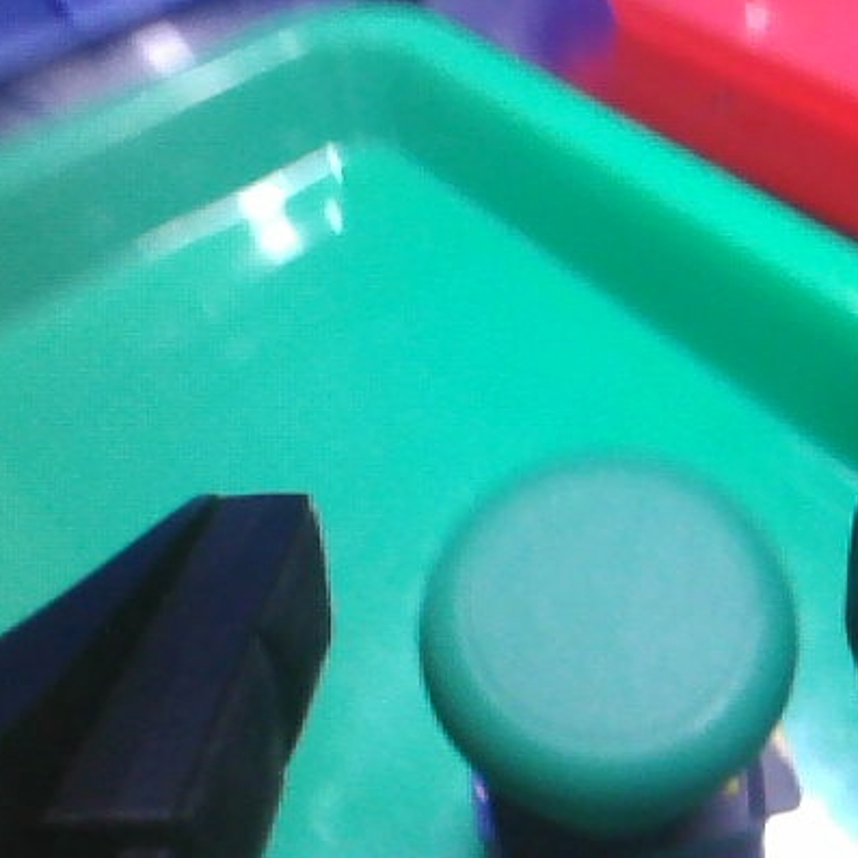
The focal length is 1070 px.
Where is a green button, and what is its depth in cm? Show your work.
Pixel: (608, 632)
Edges: (420, 658), (796, 658)
Apparent size = 796 - 420 = 376 px
Actual size: about 3.9 cm
Distance = focal length * actual size / apparent size = 1070 * 3.9 / 376 = 11.1 cm
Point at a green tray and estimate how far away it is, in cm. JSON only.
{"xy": [178, 362], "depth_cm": 24.6}
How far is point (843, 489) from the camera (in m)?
0.21
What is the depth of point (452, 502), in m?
0.22
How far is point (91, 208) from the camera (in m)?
0.26
